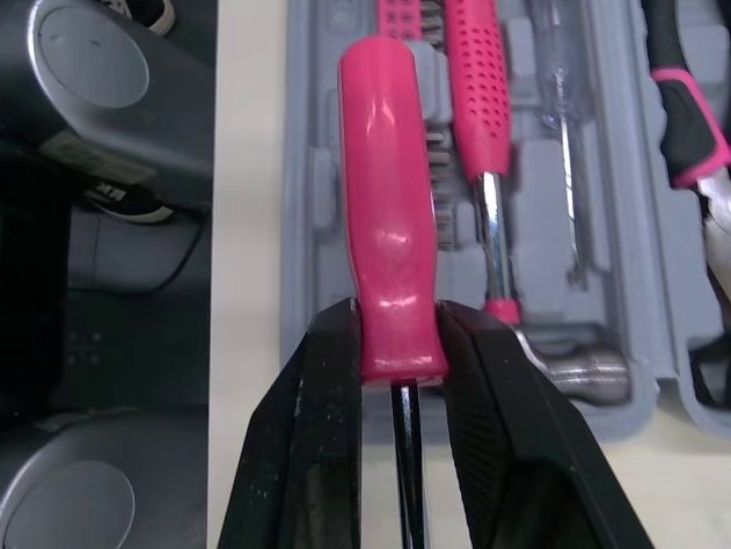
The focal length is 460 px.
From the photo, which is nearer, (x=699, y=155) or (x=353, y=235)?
(x=353, y=235)

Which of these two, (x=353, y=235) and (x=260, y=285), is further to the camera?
(x=260, y=285)

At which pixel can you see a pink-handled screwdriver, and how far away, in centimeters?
[390, 217], 9.8 centimeters

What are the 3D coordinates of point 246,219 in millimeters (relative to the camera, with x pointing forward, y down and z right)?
(170, -21, -45)

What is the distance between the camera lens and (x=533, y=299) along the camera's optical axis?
152 millimetres

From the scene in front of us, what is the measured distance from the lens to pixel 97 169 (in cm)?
27.3

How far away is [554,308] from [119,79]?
0.256 meters

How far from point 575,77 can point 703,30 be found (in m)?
0.061

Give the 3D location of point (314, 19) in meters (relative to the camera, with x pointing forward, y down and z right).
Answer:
(0.174, -0.098, -0.020)

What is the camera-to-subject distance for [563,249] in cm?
15.5

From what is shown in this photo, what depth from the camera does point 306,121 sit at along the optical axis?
15.8 cm

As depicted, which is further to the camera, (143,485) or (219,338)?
(143,485)

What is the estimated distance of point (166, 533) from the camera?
24.2 centimetres

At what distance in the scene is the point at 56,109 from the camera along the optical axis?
232 mm

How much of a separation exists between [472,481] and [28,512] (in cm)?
21.8

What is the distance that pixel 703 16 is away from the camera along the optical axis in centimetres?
18.2

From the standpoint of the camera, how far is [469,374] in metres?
0.073
